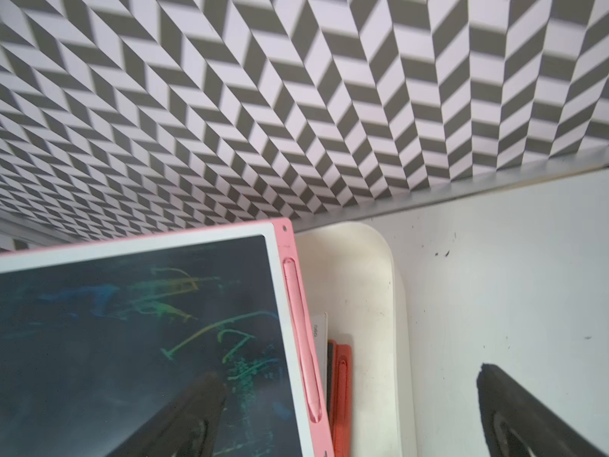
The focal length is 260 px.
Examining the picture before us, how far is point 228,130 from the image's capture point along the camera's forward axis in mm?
286

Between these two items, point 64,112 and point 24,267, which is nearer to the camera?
point 24,267

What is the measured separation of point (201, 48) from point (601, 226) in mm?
379

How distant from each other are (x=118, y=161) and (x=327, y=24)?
312mm

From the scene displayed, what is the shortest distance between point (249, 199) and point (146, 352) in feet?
0.790

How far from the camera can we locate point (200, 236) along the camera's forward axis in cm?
19.7

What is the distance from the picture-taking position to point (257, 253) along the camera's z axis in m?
0.200

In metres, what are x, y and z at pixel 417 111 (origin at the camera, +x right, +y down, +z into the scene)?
(0.109, -0.104, 0.237)

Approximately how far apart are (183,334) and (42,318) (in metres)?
0.084

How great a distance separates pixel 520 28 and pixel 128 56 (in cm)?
30.9

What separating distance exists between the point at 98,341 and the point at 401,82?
0.291 metres

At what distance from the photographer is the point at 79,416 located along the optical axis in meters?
0.172

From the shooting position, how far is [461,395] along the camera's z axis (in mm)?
208

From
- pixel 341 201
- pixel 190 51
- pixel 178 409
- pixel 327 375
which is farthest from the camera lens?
pixel 341 201

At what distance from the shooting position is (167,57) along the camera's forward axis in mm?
228

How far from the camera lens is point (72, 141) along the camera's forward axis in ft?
1.095

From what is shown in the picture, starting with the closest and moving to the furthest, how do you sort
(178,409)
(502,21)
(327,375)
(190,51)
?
(178,409) < (502,21) < (190,51) < (327,375)

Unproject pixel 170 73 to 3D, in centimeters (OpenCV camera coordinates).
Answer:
(-11.7, -12.8, 24.0)

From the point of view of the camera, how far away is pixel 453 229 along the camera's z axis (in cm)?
27.8

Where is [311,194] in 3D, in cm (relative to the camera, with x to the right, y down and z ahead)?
(1.2, -4.4, 35.8)

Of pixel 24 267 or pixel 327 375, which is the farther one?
pixel 327 375

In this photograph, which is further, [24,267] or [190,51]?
[190,51]

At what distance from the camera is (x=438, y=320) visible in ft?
0.792
